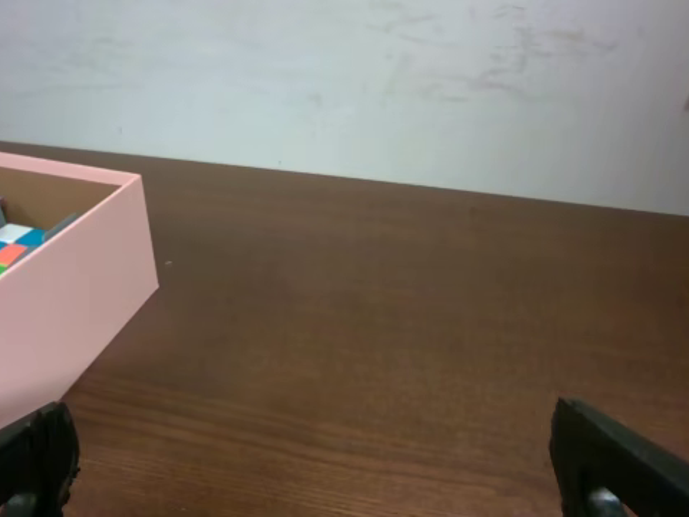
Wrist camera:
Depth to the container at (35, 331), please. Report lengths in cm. 24.9
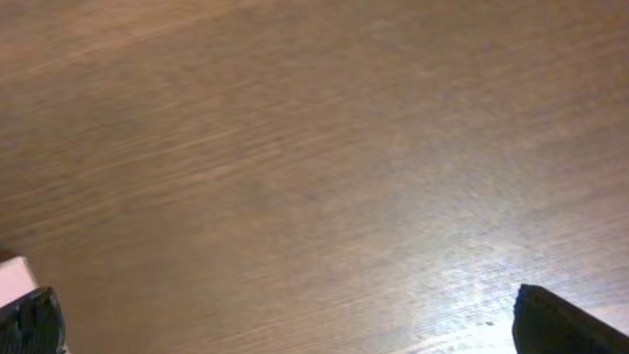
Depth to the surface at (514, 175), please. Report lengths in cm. 30.4
